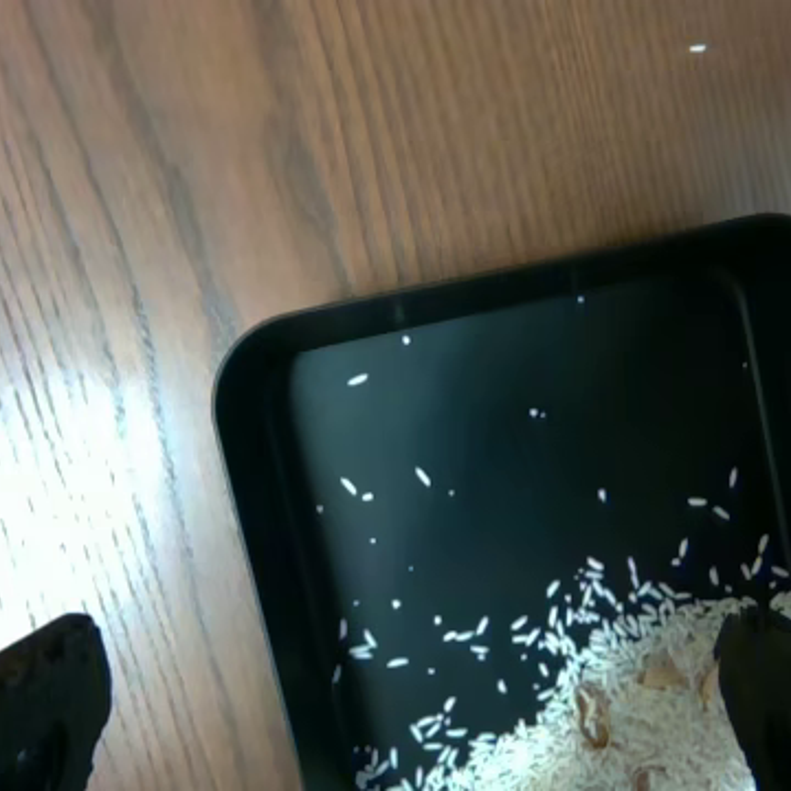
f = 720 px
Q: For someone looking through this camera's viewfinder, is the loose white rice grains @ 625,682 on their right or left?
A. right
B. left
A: A. right
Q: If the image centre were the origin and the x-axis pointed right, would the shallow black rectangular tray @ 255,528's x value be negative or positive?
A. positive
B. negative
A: B. negative
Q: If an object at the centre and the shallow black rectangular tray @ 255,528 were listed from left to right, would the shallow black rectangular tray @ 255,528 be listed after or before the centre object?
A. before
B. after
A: A. before
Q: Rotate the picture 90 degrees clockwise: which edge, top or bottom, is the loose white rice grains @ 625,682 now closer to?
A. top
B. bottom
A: B. bottom
